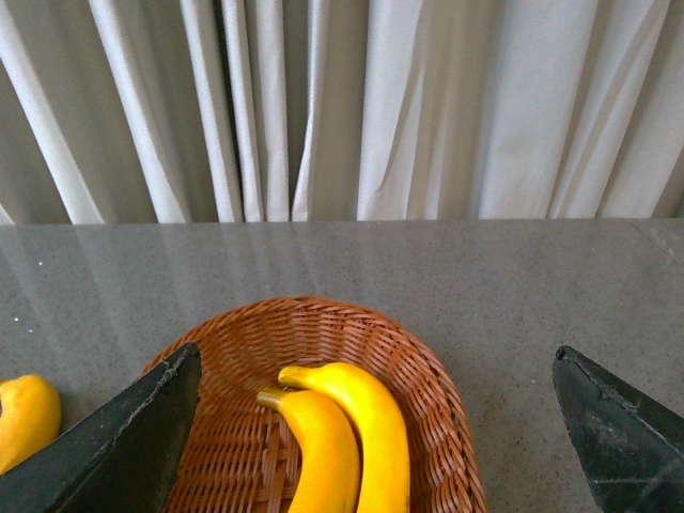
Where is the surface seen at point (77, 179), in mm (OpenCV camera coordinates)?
(-384, -120, 612)

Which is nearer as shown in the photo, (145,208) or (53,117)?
(53,117)

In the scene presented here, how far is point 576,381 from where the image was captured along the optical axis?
0.091 m

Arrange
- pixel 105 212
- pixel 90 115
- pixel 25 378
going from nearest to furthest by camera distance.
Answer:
pixel 25 378, pixel 90 115, pixel 105 212

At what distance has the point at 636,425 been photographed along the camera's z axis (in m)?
0.075

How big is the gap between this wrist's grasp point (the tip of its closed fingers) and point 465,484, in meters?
0.189

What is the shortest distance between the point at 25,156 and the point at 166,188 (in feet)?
0.690

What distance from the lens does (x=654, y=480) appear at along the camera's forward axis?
0.072 metres

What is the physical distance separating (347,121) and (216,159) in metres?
0.191

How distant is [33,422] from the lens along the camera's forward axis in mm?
320

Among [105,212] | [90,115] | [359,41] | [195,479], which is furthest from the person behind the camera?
[105,212]

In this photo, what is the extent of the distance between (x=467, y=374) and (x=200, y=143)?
0.477 metres

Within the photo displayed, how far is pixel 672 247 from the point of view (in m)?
0.561

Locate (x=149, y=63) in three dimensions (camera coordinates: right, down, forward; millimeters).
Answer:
(-248, -255, 543)

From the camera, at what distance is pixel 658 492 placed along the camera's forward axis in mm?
71

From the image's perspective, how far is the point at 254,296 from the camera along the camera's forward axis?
1.627 feet

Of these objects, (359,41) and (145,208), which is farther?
(145,208)

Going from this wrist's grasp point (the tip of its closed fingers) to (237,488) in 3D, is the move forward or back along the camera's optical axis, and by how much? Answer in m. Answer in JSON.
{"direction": "forward", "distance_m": 0.192}

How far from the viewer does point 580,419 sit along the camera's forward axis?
0.089 m

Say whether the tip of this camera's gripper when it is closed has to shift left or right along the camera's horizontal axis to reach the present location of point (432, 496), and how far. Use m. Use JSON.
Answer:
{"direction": "right", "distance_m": 0.049}

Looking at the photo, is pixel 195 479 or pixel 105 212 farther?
pixel 105 212

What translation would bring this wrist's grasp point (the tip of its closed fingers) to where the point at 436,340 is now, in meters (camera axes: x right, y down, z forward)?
(0.087, 0.057, 0.327)

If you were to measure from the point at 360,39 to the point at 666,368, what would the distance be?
0.480 metres

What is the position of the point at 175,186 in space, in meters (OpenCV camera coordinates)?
(-0.246, -0.111, 0.629)

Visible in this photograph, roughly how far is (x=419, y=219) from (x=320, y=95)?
0.232 metres

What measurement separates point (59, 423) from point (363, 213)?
441 millimetres

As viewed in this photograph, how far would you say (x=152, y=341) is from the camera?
1.434ft
